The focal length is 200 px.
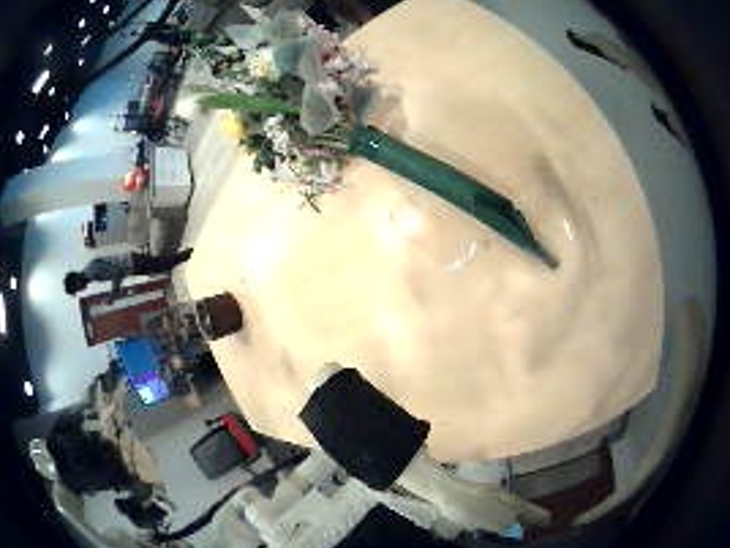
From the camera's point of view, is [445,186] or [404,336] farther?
[404,336]

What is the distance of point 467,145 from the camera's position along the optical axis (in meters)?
0.21

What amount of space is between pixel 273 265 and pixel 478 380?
40.4 centimetres

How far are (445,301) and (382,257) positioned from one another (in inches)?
3.94

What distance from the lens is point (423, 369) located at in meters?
0.28

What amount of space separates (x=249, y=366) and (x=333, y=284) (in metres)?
0.44

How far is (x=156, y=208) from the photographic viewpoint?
1693 millimetres

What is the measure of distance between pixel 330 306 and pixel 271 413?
488 millimetres

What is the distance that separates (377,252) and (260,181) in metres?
0.30

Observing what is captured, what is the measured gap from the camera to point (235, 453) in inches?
52.64

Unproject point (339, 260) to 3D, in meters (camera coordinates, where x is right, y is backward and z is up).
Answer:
(-0.040, -0.315, 0.021)

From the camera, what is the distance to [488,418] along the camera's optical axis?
23.9 cm

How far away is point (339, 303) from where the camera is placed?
0.33 metres

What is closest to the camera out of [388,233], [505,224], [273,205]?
[505,224]

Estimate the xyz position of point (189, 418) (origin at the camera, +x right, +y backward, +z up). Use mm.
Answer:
(-1986, -1496, -1698)

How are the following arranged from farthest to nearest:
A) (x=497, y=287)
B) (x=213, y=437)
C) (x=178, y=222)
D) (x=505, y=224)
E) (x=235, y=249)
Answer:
(x=178, y=222)
(x=213, y=437)
(x=235, y=249)
(x=497, y=287)
(x=505, y=224)

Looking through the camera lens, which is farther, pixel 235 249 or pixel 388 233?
pixel 235 249

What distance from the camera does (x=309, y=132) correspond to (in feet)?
0.56

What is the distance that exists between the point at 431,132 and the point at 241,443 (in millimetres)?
2528

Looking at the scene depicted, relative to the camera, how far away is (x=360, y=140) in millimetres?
198

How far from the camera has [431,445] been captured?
0.29 m

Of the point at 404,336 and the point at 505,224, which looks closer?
the point at 505,224

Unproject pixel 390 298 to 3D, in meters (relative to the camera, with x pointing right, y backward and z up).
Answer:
(0.037, -0.287, -0.034)
